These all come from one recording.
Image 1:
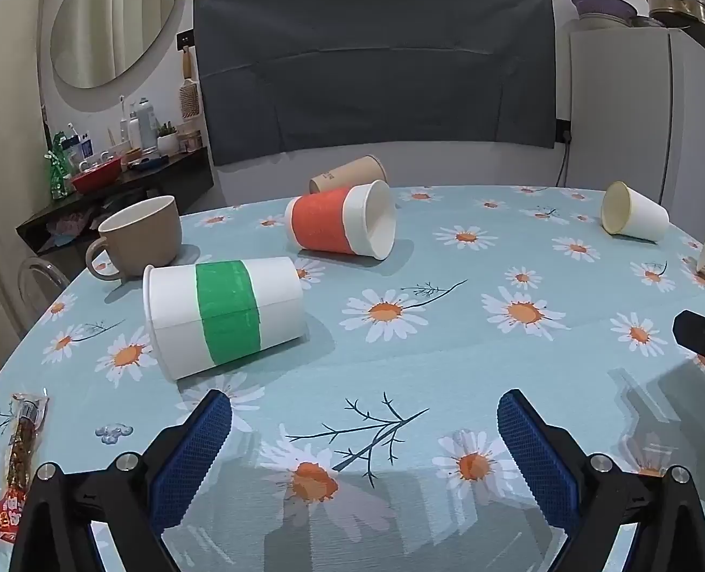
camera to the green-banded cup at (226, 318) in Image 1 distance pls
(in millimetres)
169
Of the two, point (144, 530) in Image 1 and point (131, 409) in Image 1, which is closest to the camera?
point (144, 530) in Image 1
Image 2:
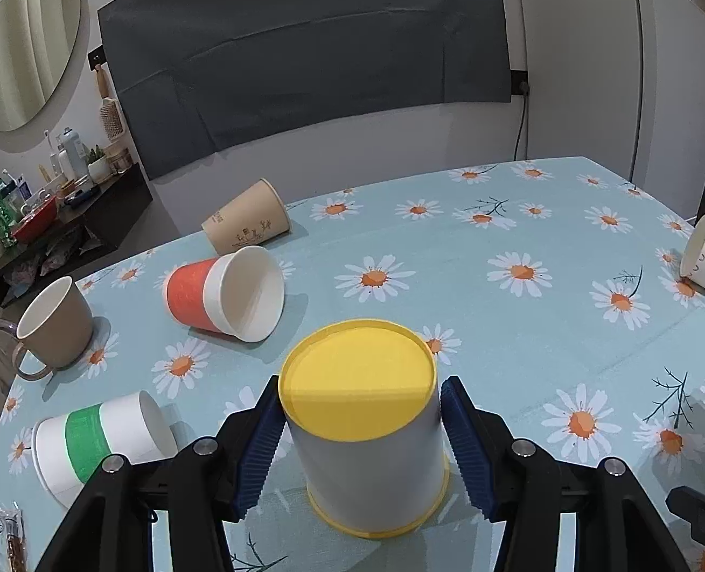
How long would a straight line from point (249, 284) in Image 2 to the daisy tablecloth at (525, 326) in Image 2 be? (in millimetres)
212
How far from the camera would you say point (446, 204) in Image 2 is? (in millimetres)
380
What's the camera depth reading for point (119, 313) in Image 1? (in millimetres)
262
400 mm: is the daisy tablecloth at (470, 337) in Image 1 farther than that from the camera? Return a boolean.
false
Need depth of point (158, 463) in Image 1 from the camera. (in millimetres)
63
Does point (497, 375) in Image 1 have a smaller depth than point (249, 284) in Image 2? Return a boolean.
true
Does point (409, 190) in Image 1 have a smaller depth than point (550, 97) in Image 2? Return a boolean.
true
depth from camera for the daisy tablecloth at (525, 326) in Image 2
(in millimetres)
221
